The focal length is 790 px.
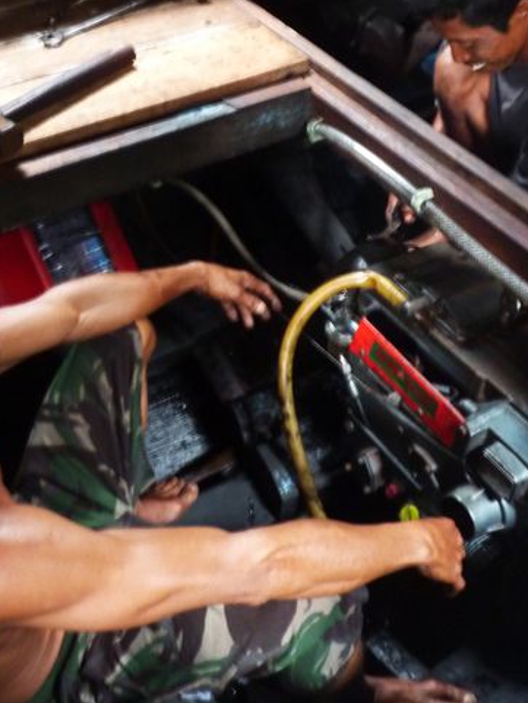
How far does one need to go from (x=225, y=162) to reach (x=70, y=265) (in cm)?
92

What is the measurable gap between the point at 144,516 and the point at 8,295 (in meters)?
0.86

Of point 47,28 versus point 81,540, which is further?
point 47,28

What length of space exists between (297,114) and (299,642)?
4.81 ft

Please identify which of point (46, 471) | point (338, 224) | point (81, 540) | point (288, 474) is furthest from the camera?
point (338, 224)

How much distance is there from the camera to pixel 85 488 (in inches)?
81.9

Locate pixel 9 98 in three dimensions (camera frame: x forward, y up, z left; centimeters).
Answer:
(227, 74, 74)

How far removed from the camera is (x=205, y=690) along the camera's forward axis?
77.2 inches

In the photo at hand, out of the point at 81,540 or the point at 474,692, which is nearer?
the point at 81,540

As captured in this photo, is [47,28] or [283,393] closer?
[283,393]

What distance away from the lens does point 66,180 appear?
212 centimetres

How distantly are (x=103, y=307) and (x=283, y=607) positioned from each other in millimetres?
932

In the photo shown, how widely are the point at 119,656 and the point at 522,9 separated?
218cm

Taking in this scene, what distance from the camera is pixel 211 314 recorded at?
9.45ft

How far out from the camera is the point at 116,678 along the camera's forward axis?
185 centimetres

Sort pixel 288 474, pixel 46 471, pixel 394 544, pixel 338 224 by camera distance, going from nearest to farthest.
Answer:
pixel 394 544
pixel 46 471
pixel 288 474
pixel 338 224

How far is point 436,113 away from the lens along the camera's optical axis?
11.8ft

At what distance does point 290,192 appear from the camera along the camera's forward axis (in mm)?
3055

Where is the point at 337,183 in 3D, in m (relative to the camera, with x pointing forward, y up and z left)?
(3.46, 0.74, -0.32)

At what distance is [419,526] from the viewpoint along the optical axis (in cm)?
176

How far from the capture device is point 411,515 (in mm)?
2070

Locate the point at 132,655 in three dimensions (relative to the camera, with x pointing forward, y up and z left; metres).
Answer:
(1.84, -0.68, 0.30)

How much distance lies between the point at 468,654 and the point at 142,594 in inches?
51.3
